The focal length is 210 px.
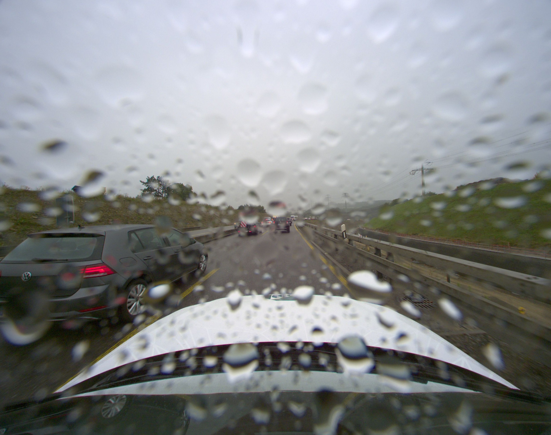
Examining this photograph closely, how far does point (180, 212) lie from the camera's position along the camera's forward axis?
4487 cm

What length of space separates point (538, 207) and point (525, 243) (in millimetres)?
14861

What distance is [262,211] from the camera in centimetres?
1733

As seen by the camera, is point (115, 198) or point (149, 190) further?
point (149, 190)

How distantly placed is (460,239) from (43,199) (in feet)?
267

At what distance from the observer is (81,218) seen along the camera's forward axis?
22.0m

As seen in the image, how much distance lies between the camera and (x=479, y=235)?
51.8m

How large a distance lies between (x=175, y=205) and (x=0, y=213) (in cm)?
3362

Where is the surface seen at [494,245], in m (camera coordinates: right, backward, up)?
(43.71, -41.94, -5.76)

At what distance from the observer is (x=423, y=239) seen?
67591 mm

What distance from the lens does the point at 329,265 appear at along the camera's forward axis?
668 centimetres

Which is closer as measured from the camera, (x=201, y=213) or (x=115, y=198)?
(x=115, y=198)

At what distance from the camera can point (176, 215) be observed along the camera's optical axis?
1642 inches

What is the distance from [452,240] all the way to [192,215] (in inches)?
2760

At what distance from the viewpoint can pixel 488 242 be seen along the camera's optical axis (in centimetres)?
4704

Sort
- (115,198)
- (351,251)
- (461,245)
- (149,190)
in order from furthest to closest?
1. (149,190)
2. (461,245)
3. (115,198)
4. (351,251)

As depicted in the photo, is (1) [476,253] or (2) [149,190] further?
(2) [149,190]

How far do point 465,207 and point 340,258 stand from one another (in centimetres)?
8971

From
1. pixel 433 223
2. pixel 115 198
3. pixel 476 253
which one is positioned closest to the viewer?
pixel 115 198

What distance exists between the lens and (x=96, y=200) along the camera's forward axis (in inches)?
1126

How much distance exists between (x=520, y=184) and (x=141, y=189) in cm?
12002

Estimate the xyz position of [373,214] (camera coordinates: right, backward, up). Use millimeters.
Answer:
(2943, -6447, 66)

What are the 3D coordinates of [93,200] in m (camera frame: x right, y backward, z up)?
(-25.18, -27.98, 2.14)
